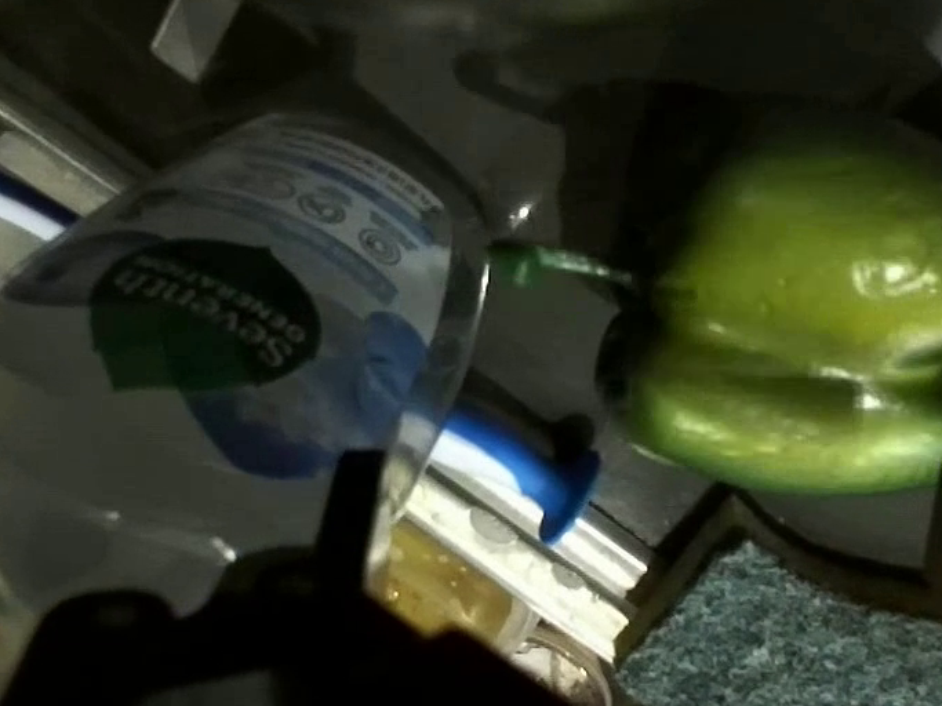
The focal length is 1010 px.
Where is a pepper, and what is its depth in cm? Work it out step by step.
Pixel: (799, 366)
Edge pixels: (725, 156), (887, 490)
Apparent size = sqrt((887 - 725)^2 + (490 - 156)^2) = 371 px
Real size ≈ 7.1 cm
Distance = focal length * real size / apparent size = 1010 * 7.1 / 371 = 19.3 cm
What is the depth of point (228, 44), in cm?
26.4
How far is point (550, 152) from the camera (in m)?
0.260
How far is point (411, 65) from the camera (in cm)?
25.7
